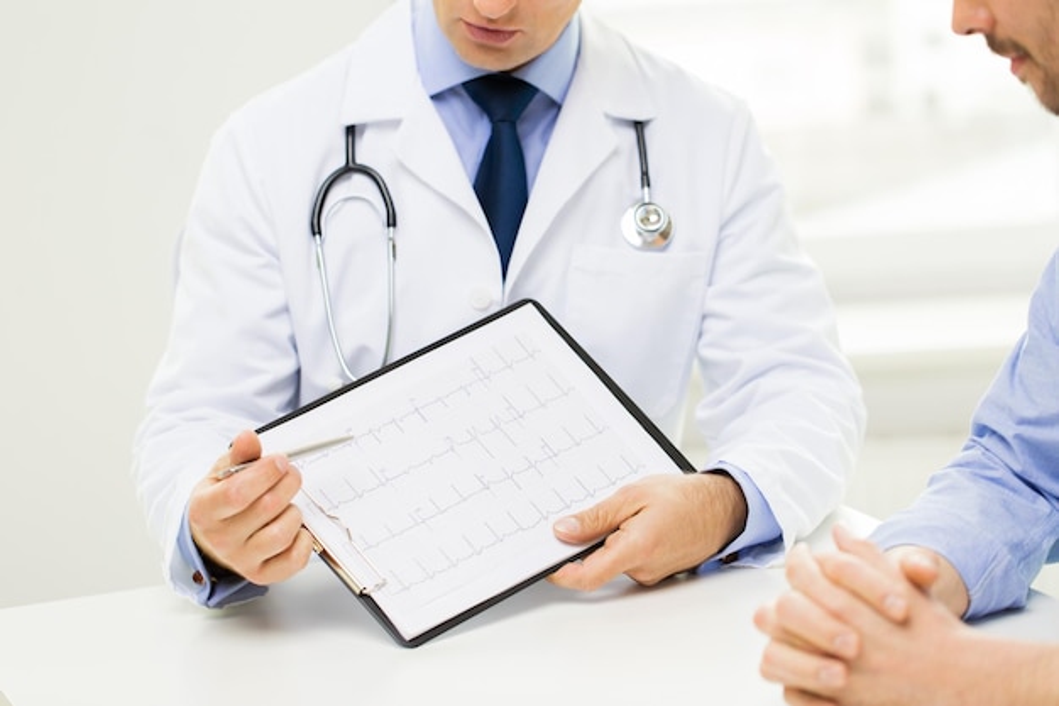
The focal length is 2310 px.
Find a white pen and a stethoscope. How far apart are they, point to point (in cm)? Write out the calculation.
White pen: pixel (288, 454), depth ≈ 214.0 cm
Stethoscope: pixel (635, 232), depth ≈ 252.9 cm
Offset in the image plane ≈ 40.7 cm
Depth offset = 252.9 − 214.0 = 38.9 cm
Distance = √(offset in the image plane² + depth offset²) = √(40.7² + 38.9²) = 56.3 cm
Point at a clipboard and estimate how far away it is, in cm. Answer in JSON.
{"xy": [464, 469], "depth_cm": 221.1}
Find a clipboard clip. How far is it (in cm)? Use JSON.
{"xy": [345, 573], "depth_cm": 211.9}
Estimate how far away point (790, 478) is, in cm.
231.6
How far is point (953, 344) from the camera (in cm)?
333.5
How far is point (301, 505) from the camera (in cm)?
215.9
